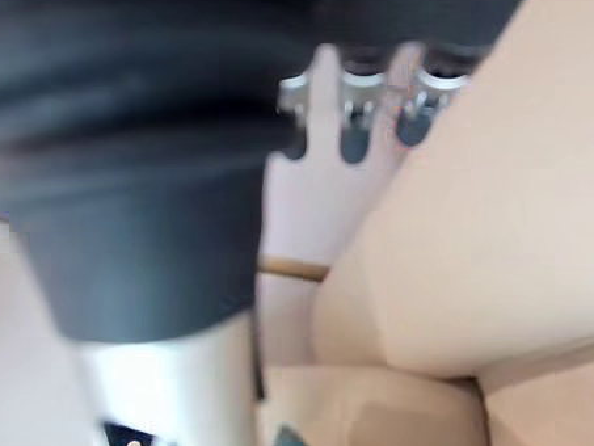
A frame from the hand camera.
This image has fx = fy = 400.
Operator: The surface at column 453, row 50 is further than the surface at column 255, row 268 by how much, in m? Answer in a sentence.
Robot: The surface at column 453, row 50 sits deeper in the scene than the surface at column 255, row 268, by 0.025 m.
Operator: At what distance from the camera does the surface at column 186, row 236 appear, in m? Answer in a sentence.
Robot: The scene depth at the surface at column 186, row 236 is 0.053 m.
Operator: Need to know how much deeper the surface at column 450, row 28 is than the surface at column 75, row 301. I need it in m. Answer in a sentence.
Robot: Along the viewing axis, the surface at column 450, row 28 lies beyond the surface at column 75, row 301 by 0.023 m.
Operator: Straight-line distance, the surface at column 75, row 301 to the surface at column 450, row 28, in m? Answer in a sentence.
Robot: A string stretched from the surface at column 75, row 301 to the surface at column 450, row 28 would measure 0.082 m.
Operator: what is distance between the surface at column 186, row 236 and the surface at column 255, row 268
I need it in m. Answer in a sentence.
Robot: Measured in 3D, the distance from the surface at column 186, row 236 to the surface at column 255, row 268 is 0.014 m.
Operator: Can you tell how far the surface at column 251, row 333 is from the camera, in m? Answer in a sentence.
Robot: The distance between the camera and the surface at column 251, row 333 comes out to 0.071 m.
